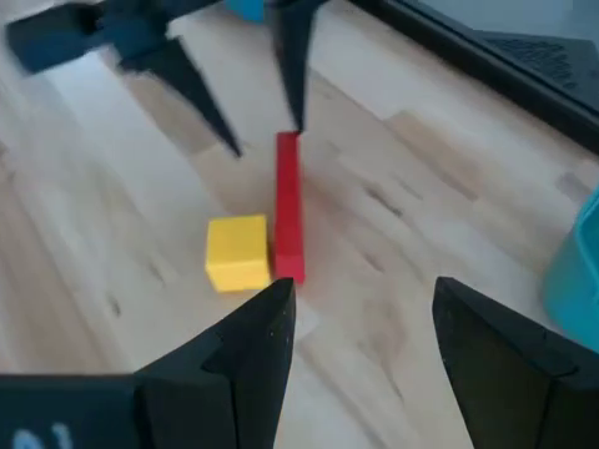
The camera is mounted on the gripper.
Does the yellow cube located at (238, 272) have a width below 4.8 cm?
=> Yes
where is the yellow cube located at (238, 272) relative to the small red block located at (288, 228) in camera left/right, up/down, forward/back terms? Answer in centimetres.
=> Left: 2.5 cm; down: 2.2 cm; back: 0.6 cm
